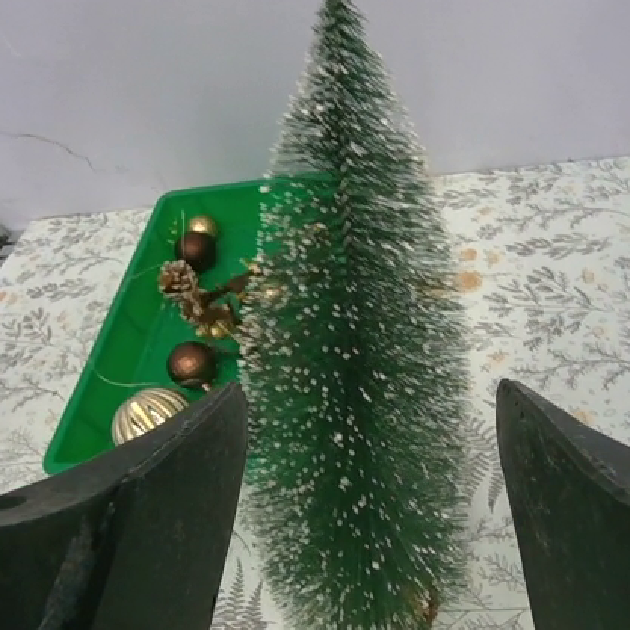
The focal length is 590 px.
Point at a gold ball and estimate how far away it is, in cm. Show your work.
Pixel: (148, 407)
Edges: (112, 429), (176, 393)
Size in pixels = sqrt((176 - 112)**2 + (429 - 393)**2) = 73 px
Actual size ~ 6.2 cm
Depth = focal length * actual size / size in pixels = 590 * 6.2 / 73 = 50.1 cm
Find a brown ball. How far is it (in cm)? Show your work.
Pixel: (192, 367)
Edges: (166, 364), (216, 364)
Size in pixels = 216 - 166 = 50 px
Actual size ~ 4.8 cm
Depth = focal length * actual size / size in pixels = 590 * 4.8 / 50 = 56.6 cm
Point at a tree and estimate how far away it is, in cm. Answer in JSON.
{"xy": [357, 382], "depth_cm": 22.3}
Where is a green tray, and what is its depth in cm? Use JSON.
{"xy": [142, 330], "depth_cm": 64.9}
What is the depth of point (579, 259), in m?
0.61
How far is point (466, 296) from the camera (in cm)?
60.9
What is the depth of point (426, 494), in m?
0.25
